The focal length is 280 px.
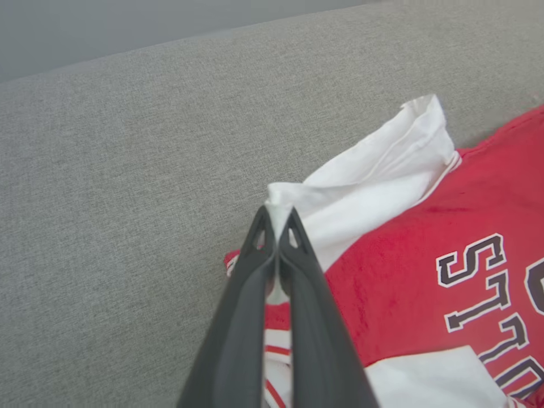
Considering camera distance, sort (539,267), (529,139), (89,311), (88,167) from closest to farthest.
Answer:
(89,311)
(88,167)
(539,267)
(529,139)

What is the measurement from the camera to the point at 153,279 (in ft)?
0.602

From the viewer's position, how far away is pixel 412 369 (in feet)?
0.602

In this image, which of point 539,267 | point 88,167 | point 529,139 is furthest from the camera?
point 529,139

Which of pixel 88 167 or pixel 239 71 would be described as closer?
pixel 88 167

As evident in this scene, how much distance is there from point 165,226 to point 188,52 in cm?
17.5

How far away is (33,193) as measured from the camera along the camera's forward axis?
0.631 feet

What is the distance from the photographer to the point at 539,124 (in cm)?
27.1

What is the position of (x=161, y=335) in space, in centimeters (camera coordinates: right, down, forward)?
(-7.0, 8.3, 17.4)

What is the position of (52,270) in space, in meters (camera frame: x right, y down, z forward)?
(-0.145, 0.044, 0.178)

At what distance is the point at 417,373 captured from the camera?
0.599 feet

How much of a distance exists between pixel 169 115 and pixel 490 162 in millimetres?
286

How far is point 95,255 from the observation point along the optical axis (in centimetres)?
18.4

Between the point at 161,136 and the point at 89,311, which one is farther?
the point at 161,136

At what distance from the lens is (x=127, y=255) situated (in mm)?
186

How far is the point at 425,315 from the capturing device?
0.651 feet

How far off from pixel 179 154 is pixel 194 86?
0.072 meters

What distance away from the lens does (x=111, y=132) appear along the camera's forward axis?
0.215 metres

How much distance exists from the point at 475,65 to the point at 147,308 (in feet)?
1.294

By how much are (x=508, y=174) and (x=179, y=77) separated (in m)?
0.310

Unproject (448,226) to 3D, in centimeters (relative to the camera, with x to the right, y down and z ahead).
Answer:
(14.0, 1.8, 22.1)

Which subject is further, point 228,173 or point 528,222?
point 528,222

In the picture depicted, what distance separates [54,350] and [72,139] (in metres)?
0.151
